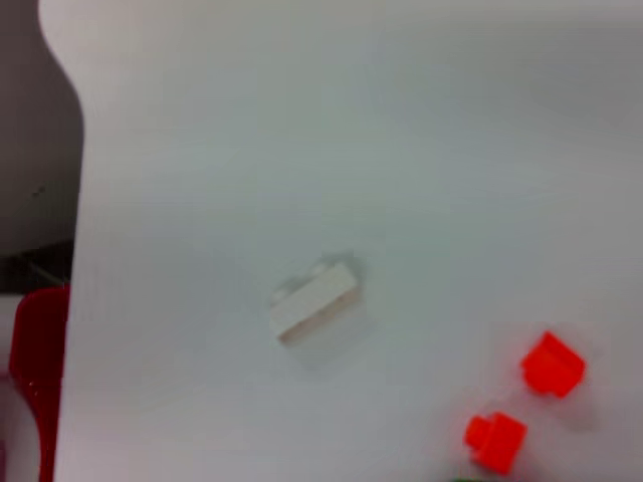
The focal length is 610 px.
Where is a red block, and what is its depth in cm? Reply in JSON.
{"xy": [494, 437], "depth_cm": 18.1}
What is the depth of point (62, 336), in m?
0.72
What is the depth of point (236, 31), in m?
0.25
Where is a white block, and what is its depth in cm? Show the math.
Location: (332, 290)
Endpoints: (272, 330), (353, 276)
Size in the image = sqrt((353 - 272)^2 + (330 - 276)^2) = 97 px
Actual size: about 3.3 cm
Depth = focal length * actual size / size in the image = 610 * 3.3 / 97 = 20.8 cm
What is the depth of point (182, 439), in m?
0.20
